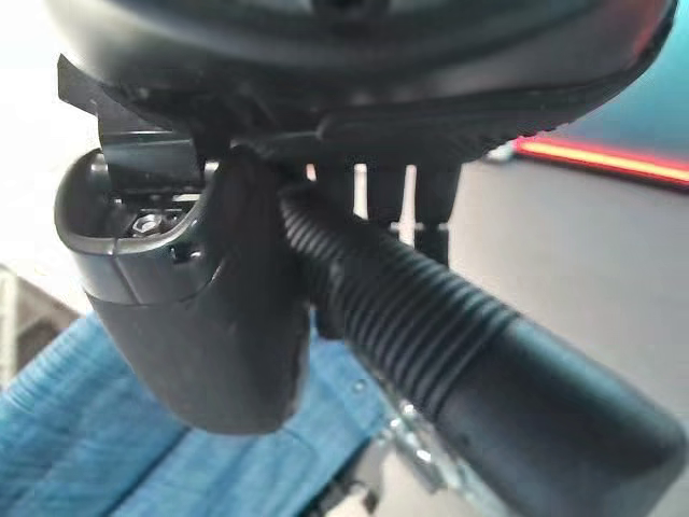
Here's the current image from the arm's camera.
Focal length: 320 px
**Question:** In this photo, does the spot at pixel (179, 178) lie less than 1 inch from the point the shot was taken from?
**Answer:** no

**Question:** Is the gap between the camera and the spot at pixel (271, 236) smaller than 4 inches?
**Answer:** yes

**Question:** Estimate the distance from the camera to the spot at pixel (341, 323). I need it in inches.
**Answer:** Maybe 2.9 inches.

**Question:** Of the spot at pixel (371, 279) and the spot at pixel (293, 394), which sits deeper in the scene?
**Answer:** The spot at pixel (293, 394) is further.

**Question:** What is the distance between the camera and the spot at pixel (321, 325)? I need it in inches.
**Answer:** It's about 3.2 inches away.

